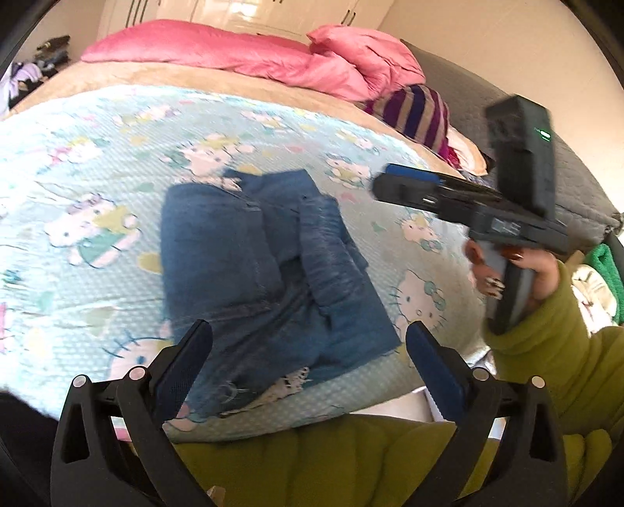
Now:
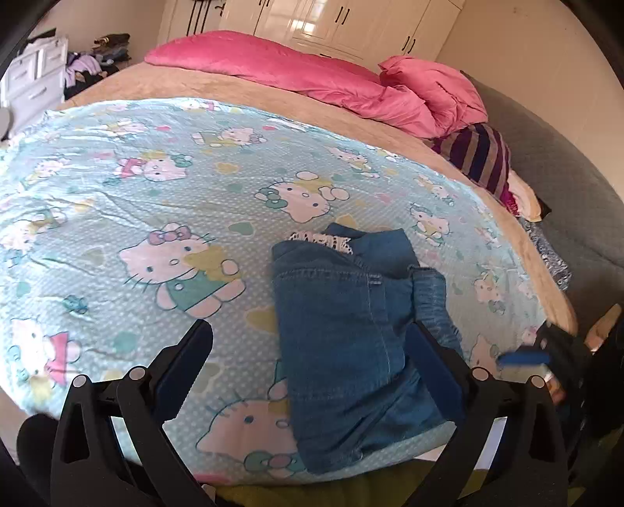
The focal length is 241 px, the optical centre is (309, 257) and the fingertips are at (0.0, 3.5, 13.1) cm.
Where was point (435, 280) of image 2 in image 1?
[324, 202]
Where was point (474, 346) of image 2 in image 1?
[401, 280]
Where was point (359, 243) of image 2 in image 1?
[251, 183]
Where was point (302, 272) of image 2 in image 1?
[180, 207]
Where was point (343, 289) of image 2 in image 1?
[216, 217]
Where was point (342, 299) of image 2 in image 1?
[215, 226]
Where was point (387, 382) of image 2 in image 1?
[263, 304]
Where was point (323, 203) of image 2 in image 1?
[226, 157]
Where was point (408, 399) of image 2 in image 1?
[295, 327]
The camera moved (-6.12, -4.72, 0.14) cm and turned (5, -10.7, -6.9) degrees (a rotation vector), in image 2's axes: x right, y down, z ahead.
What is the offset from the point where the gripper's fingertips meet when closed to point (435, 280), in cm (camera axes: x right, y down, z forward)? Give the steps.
Match in image 1: (324, 202)
Lens distortion: too large to triangulate
Estimated depth ≈ 19.8 cm
Right of the camera ≈ 11.5 cm
Down from the camera ≈ 2.1 cm
Offset = (right, down, depth) - fingertips = (11.5, 2.1, 19.8) - (0.0, 3.5, 13.1) = (11.5, -1.4, 6.7) cm
Between the fingers? no
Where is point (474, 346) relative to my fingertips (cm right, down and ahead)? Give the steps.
Match in image 1: (401, 280)
Lens distortion: too large to triangulate
Estimated depth ≈ 23.9 cm
Right of the camera ≈ 21.0 cm
Down from the camera ≈ 11.4 cm
Offset = (right, down, depth) - fingertips = (21.0, 11.4, 23.9) - (0.0, 3.5, 13.1) = (21.0, 7.9, 10.8) cm
Between the fingers? no
